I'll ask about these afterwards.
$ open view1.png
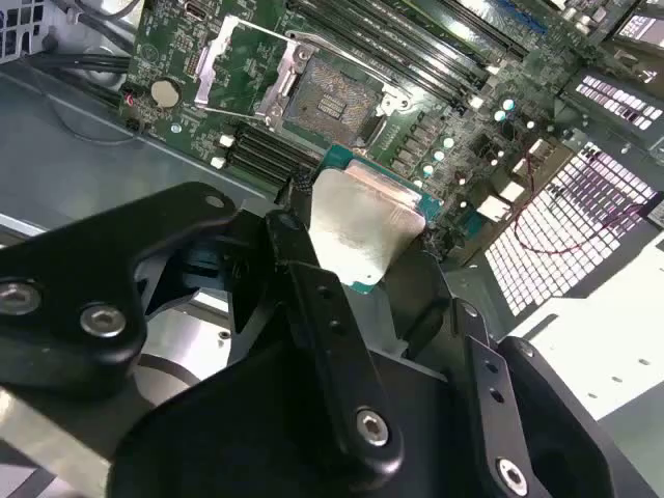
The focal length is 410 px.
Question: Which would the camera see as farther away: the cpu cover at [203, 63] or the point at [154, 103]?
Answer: the point at [154, 103]

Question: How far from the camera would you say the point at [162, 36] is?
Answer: 285 mm

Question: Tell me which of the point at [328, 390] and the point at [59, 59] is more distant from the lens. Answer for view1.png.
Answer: the point at [59, 59]

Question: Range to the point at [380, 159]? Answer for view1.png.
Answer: 334 mm

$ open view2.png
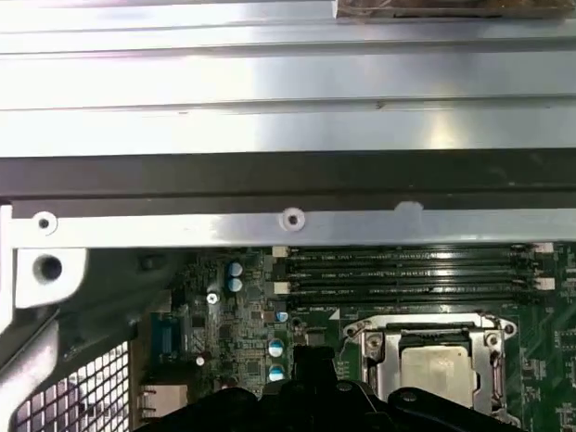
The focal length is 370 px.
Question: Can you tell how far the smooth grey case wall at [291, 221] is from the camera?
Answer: 74 mm

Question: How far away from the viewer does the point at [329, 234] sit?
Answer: 73 mm

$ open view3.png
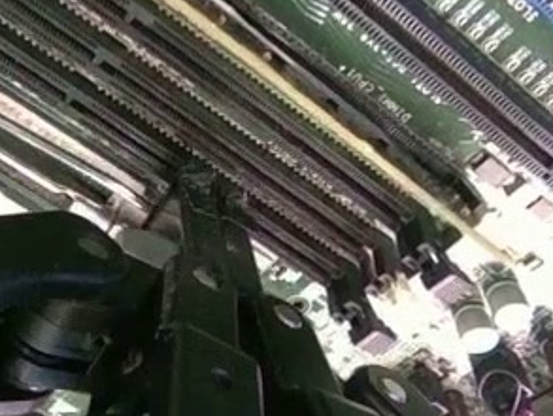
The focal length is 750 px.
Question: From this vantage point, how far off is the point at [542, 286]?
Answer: 180 mm

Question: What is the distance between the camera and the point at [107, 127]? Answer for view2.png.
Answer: 247 mm

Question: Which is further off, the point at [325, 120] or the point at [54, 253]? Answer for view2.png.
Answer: the point at [325, 120]

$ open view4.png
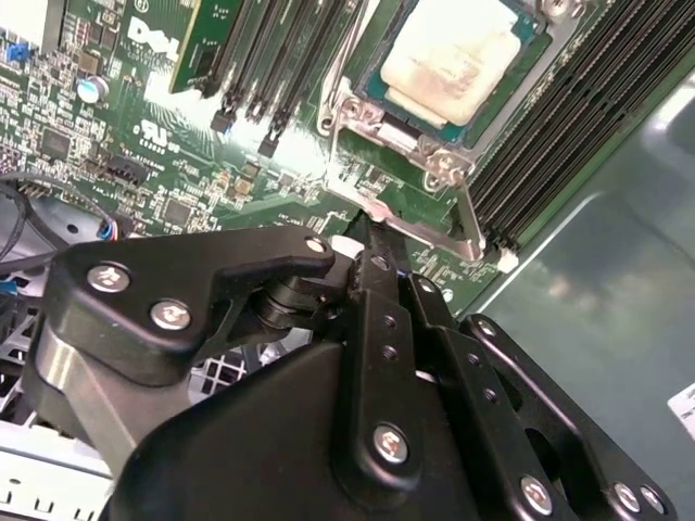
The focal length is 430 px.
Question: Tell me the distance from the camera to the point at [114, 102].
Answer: 180 mm

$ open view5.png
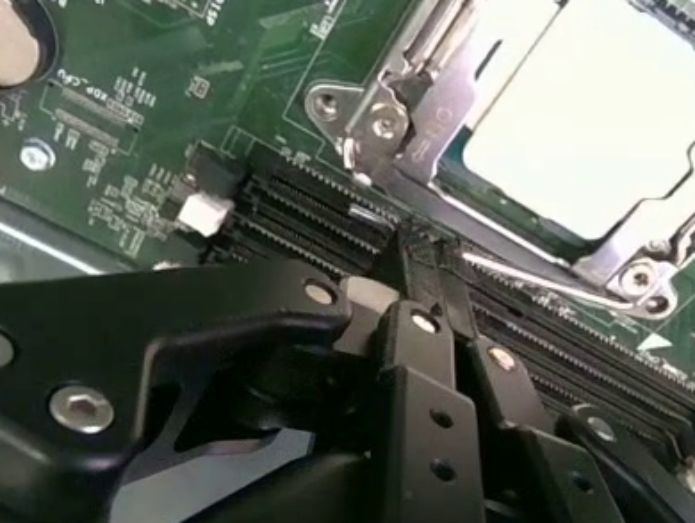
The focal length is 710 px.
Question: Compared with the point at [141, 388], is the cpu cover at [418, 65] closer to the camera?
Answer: no

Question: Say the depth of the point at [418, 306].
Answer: 123 mm

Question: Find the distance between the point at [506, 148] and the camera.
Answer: 148 mm

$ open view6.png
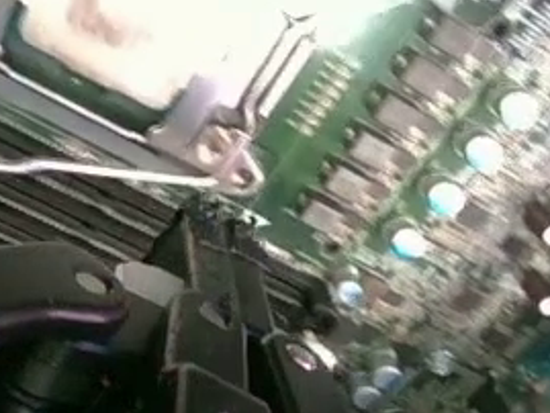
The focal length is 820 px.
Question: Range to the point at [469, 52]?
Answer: 200 mm

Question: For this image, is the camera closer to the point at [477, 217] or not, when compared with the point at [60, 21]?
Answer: no

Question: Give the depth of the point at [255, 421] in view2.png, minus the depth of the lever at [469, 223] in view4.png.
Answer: -100 mm

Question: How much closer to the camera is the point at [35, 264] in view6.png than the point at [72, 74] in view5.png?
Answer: 54 mm

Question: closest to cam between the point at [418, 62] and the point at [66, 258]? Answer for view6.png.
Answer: the point at [66, 258]

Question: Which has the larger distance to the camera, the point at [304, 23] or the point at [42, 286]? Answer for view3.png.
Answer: the point at [304, 23]

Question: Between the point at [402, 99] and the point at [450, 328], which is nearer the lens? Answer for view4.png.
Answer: the point at [450, 328]

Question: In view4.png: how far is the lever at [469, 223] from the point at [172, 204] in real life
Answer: 141 mm

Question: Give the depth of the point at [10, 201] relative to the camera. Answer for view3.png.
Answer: 151 mm

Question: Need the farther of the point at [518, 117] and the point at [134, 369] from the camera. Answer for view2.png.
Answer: the point at [518, 117]

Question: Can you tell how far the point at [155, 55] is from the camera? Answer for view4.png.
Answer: 170 mm

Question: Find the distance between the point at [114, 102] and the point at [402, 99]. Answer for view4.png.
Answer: 120 mm

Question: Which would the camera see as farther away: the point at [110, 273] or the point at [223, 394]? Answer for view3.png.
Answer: the point at [110, 273]

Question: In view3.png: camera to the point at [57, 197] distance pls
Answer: 155 mm

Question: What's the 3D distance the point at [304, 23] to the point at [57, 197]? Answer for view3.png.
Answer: 61 mm

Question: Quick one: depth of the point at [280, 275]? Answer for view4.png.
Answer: 102 mm

